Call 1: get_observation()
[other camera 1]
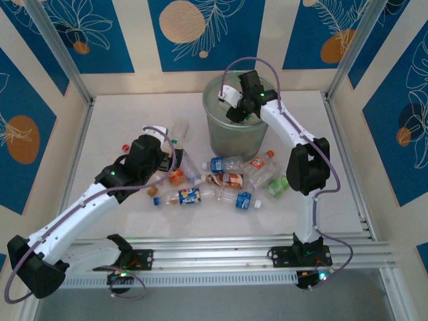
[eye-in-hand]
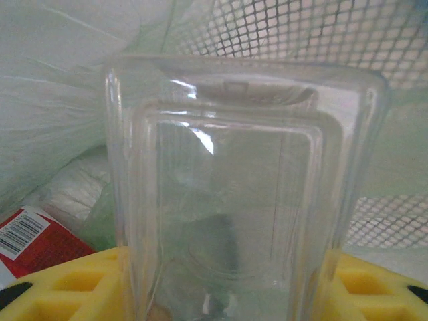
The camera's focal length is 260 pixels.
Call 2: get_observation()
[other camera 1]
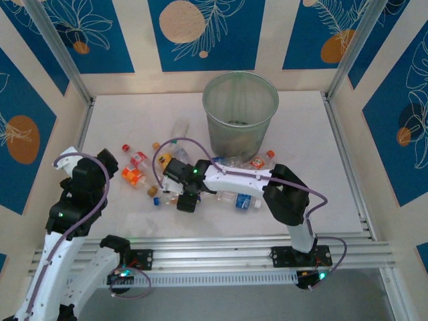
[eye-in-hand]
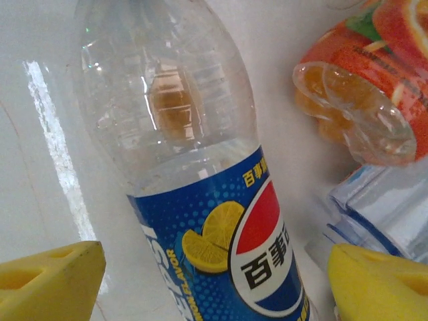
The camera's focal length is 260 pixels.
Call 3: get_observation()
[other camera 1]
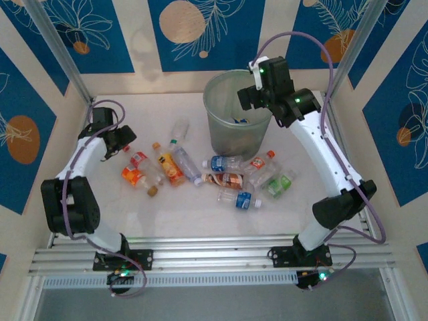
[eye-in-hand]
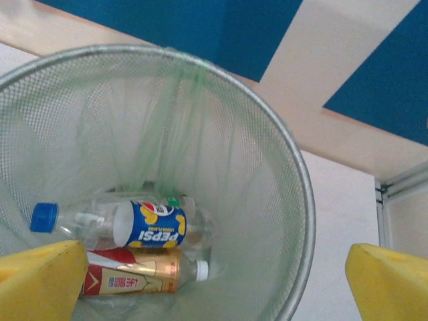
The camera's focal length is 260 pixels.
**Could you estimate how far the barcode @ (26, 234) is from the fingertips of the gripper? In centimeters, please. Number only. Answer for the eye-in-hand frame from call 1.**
15.3

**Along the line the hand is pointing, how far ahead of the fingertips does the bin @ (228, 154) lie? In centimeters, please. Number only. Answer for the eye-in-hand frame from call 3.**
20.3

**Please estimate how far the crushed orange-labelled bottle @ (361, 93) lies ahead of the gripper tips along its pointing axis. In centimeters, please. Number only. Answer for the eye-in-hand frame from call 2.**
2.5

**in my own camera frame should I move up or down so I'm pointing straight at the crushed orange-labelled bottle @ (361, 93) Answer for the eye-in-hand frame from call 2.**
up

